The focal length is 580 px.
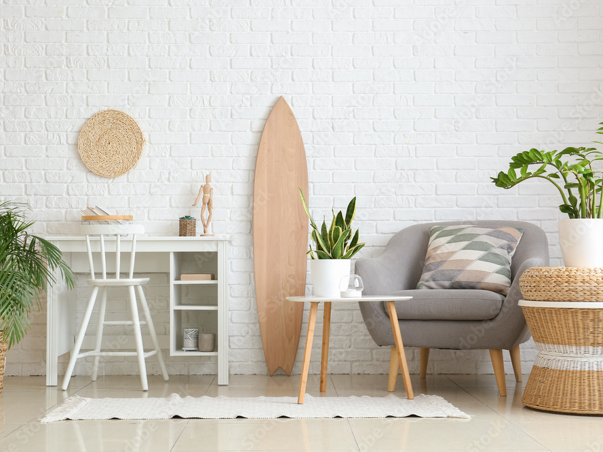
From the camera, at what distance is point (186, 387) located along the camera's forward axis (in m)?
2.68

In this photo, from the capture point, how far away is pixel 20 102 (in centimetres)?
309

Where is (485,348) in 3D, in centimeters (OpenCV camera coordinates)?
(77, 51, 242)

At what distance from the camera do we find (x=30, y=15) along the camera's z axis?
3.09 metres

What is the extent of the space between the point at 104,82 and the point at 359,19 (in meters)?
1.42

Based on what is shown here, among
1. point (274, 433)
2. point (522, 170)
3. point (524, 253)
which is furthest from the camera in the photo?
point (524, 253)

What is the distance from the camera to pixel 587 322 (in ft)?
6.74

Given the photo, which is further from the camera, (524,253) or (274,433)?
(524,253)

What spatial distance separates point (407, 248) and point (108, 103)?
1.77 meters

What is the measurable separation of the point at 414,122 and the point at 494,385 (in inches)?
55.4

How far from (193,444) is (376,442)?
0.56m

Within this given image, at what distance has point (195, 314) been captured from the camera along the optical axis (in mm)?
3077

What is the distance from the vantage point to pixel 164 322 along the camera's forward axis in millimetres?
3058

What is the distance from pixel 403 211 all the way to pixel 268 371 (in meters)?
1.11

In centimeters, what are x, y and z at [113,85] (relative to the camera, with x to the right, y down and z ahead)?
(-101, -76, 310)

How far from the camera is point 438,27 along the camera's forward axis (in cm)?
314

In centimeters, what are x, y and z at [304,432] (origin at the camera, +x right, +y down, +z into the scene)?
(1, 68, 188)

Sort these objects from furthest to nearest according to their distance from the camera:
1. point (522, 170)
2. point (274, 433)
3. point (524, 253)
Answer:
point (524, 253), point (522, 170), point (274, 433)

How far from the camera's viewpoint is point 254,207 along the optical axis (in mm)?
3045

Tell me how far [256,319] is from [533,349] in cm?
146

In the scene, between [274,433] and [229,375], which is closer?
[274,433]

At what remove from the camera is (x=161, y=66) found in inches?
122

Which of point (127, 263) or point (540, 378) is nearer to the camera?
point (540, 378)
